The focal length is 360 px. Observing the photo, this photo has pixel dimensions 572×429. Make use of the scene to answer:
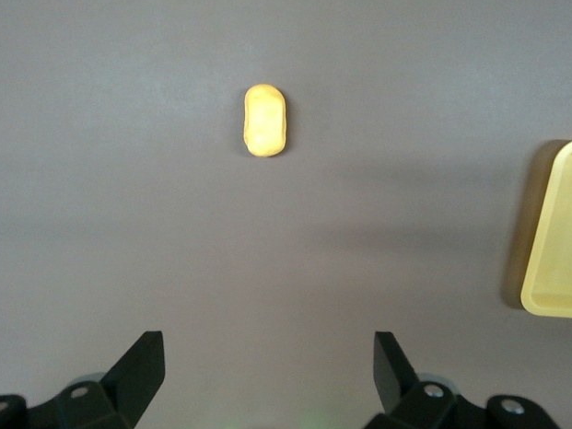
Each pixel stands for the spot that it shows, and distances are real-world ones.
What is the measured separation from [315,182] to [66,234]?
15.40 inches

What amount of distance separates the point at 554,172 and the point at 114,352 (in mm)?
726

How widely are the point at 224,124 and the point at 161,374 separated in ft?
1.329

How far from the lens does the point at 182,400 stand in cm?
61.5

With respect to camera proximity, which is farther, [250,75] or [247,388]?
[247,388]

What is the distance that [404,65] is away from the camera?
1.554 feet

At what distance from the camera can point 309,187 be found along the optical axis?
0.518 meters

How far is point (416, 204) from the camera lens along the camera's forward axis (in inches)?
20.28

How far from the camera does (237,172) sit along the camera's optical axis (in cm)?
51.8

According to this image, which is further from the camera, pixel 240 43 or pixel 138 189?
pixel 138 189

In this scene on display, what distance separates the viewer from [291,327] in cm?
57.1

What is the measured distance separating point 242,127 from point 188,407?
0.486 m

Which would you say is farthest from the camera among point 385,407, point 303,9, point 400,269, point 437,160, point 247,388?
point 247,388

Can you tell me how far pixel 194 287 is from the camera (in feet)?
1.847

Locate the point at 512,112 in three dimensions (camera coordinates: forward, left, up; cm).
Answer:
(48.0, -30.9, 13.9)

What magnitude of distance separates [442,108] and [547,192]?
7.40 inches

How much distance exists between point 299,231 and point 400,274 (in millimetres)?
168

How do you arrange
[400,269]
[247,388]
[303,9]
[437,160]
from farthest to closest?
[247,388] → [400,269] → [437,160] → [303,9]

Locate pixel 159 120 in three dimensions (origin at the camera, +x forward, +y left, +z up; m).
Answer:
(0.507, 0.178, 0.133)

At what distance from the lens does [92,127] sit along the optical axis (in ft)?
1.682

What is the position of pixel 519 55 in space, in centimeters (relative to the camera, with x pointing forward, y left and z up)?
(46.3, -30.6, 20.9)

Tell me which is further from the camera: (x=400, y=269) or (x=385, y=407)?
(x=400, y=269)

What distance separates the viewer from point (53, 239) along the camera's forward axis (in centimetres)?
55.7
